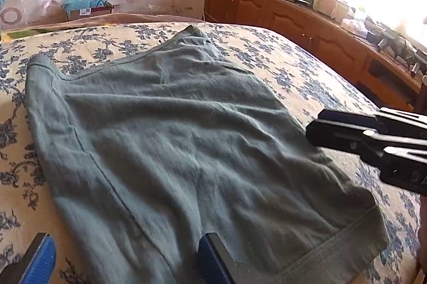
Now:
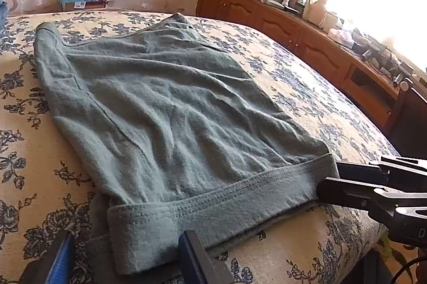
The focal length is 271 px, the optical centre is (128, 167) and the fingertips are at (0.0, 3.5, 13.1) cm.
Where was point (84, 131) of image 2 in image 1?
[90, 225]
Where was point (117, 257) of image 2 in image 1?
out of view
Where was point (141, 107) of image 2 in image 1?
[159, 177]
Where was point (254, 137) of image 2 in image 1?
[296, 195]
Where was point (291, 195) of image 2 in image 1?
[336, 275]
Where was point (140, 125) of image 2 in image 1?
[160, 208]
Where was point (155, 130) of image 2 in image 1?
[179, 214]
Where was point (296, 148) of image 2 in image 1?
[341, 202]
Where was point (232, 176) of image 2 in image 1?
[271, 267]
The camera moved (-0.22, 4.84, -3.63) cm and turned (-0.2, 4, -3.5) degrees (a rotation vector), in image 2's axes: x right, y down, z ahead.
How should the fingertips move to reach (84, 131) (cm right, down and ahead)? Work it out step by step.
In image 1: (90, 225)
Lens distortion: small
Without the rotation = (90, 225) rotated by (0.2, -4, 3.5) degrees = (67, 222)
Parallax in y = 222 - 131 = 91 px
Pixels from centre = 222 - 167 = 55 px
Depth = (focal length * move down - pixels from centre * move ahead) / parallax = (271 * 4.84 - 55 * (-3.63)) / 91 = (1311.64 - (-199.65)) / 91 = 1511.29 / 91 = 16.6 cm
Right of the camera = (x - centre x) * depth / focal length = (84 - 128) * 16.6 / 271 = -2.7 cm
Down from the camera = (y - centre y) * depth / focal length = (131 - 167) * 16.6 / 271 = -2.2 cm
From the fingertips = (right, down, depth) - fingertips = (-2.7, -2.2, 16.6) - (0.0, 3.5, 13.1) = (-2.7, -5.7, 3.5) cm
Between the fingers? no
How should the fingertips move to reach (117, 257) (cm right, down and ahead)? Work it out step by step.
In image 1: out of view, so can't triangulate
Estimated depth ≈ 11.1 cm
Right of the camera = (x - centre x) * depth / focal length = (117 - 128) * 11.1 / 271 = -0.5 cm
Down from the camera = (y - centre y) * depth / focal length = (257 - 167) * 11.1 / 271 = 3.7 cm
From the fingertips = (right, down, depth) - fingertips = (-0.5, 3.7, 11.1) - (0.0, 3.5, 13.1) = (-0.5, 0.2, -2.0) cm
Between the fingers? yes
